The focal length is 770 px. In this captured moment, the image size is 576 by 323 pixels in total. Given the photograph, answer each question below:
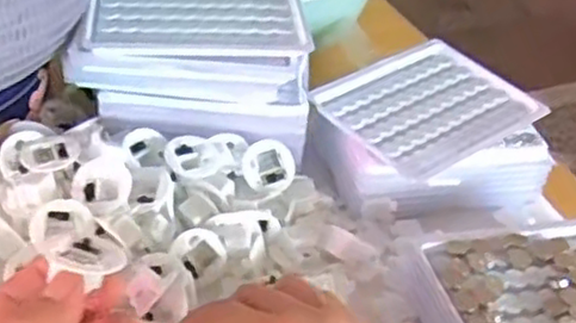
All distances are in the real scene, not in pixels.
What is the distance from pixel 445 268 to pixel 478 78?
0.583ft

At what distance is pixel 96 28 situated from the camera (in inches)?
17.72

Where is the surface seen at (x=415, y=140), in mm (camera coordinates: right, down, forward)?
(76, -13, 482)

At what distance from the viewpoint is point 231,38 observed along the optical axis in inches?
17.99

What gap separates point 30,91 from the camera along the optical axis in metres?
0.483

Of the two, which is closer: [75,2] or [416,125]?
[75,2]

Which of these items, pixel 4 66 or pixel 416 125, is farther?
pixel 416 125

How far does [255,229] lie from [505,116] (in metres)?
0.187

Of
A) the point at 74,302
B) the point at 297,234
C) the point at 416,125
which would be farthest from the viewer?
the point at 416,125

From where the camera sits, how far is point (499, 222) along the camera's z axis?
0.513 meters

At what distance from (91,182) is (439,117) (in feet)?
0.737

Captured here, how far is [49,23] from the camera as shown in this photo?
1.375 feet

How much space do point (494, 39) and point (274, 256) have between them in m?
2.022

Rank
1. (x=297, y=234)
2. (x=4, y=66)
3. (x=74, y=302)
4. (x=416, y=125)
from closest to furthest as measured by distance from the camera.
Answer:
(x=74, y=302) < (x=4, y=66) < (x=297, y=234) < (x=416, y=125)

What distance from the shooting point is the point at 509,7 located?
7.740ft

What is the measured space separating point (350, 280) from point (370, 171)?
7.0 cm

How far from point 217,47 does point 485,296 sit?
7.91 inches

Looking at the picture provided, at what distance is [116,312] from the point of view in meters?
0.304

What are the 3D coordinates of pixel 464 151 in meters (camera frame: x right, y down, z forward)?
(0.107, -0.005, 0.489)

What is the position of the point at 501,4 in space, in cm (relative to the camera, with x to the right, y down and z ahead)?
(60.6, -44.8, 233.8)

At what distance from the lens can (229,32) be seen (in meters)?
0.461

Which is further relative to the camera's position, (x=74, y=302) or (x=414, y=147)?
(x=414, y=147)

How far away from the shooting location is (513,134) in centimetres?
51.0
